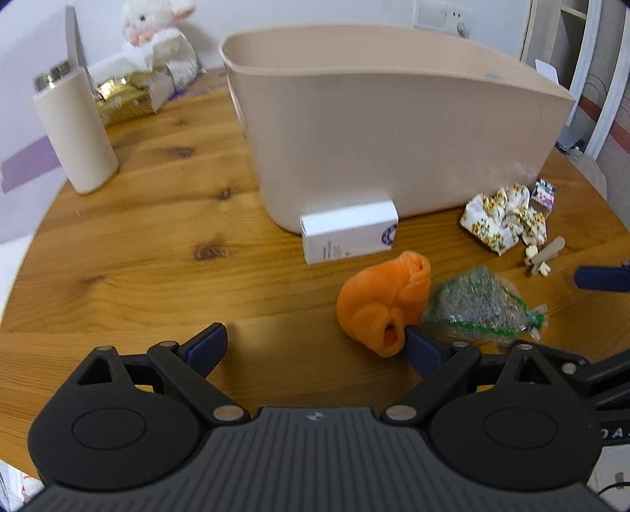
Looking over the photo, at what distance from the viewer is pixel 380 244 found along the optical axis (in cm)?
19.2

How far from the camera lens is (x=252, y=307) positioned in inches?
6.76

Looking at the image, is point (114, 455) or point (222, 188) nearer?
point (114, 455)

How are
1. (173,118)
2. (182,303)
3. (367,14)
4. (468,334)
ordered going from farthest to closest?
(367,14), (173,118), (182,303), (468,334)

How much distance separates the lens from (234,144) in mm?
292

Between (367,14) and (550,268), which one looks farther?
(367,14)

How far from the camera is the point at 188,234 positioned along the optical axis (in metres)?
0.210

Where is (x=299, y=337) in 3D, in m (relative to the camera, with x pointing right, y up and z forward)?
(-0.010, -0.045, 0.160)

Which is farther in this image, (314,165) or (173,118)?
(173,118)

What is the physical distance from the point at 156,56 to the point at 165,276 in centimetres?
43.7

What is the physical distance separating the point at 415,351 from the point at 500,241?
122mm

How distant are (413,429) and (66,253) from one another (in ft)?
0.975

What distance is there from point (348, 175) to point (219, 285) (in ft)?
0.344

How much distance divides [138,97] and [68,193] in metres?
0.197

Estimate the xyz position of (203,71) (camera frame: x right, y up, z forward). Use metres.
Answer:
(-0.245, 0.400, 0.512)

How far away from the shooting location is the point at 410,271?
149 mm

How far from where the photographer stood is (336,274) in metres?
0.186

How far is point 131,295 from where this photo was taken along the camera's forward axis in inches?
6.89

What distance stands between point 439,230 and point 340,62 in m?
0.214

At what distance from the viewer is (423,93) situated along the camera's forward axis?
4.72 inches

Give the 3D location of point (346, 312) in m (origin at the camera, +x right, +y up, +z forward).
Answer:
(0.016, -0.029, 0.150)

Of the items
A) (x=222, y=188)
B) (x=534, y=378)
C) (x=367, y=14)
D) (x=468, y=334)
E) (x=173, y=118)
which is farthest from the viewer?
(x=367, y=14)

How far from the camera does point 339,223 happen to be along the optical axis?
0.564 feet
